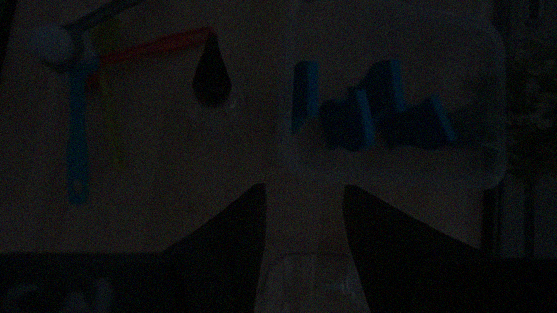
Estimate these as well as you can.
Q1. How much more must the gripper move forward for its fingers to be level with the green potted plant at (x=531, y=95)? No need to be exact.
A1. 203 mm.

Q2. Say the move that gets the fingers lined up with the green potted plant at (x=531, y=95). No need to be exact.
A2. 256 mm right, 12 mm up.

